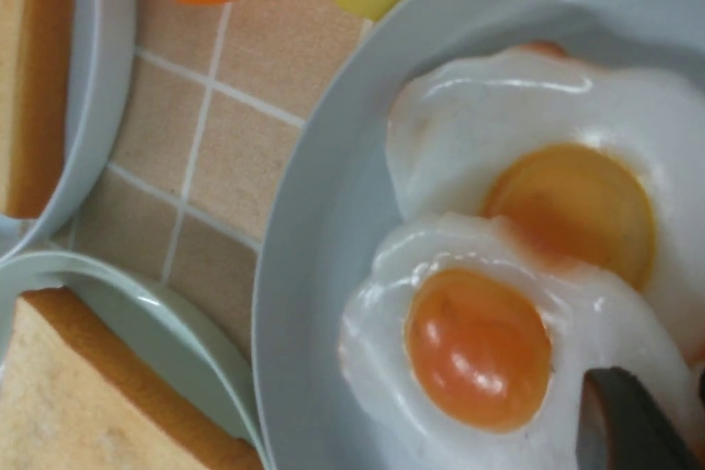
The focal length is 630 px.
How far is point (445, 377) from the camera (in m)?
0.125
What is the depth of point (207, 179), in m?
0.196
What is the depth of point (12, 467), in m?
0.231
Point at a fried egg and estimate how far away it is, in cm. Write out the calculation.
Position in the image: (554, 142)
Opposite edges: (556, 251), (647, 69)
Apparent size = sqrt((647 - 556)^2 + (251 - 69)^2) = 203 px
Physical size: about 3.8 cm
Distance = focal length * physical size / apparent size = 630 * 3.8 / 203 = 11.8 cm
